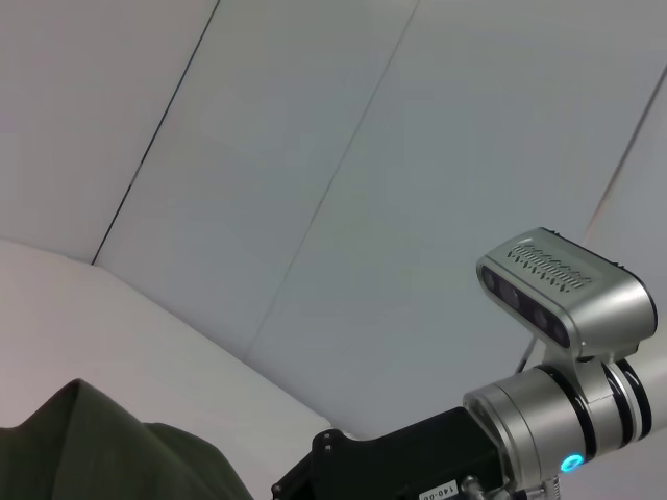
1. depth of the spot at pixel (424, 172)
about 0.947 metres
2. Which has the lower depth value, the spot at pixel (487, 173) or the spot at pixel (292, 189)?
the spot at pixel (487, 173)
3. What is the distance between the camera and the spot at pixel (64, 30)?
about 0.981 metres
4. How far away does the spot at pixel (46, 105) sit from the point where this was shot?
about 1.005 metres
